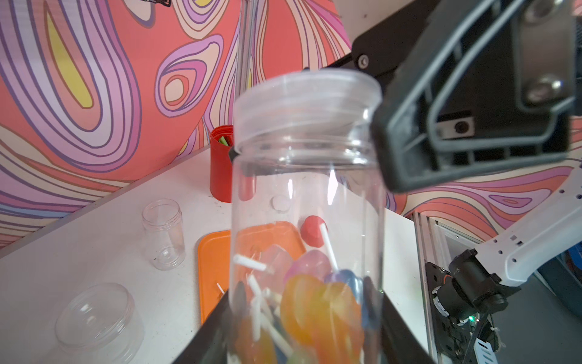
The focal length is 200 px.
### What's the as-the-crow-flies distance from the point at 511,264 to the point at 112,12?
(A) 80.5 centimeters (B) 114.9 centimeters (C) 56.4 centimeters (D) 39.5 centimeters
(A) 80.5 centimeters

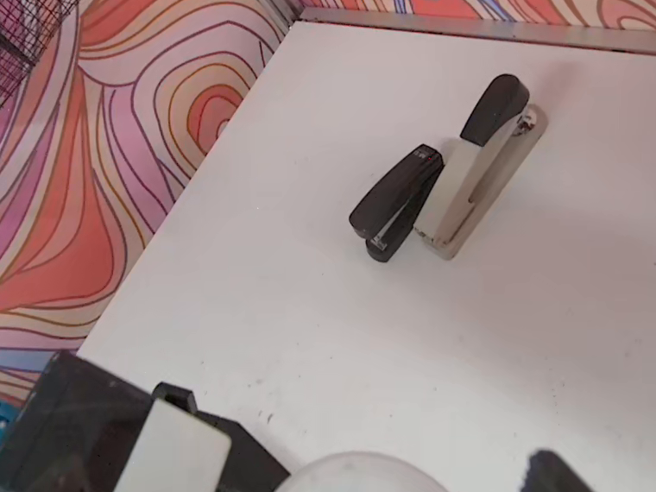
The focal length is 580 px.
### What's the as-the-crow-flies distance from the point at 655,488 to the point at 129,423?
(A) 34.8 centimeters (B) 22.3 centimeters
(A) 34.8 centimeters

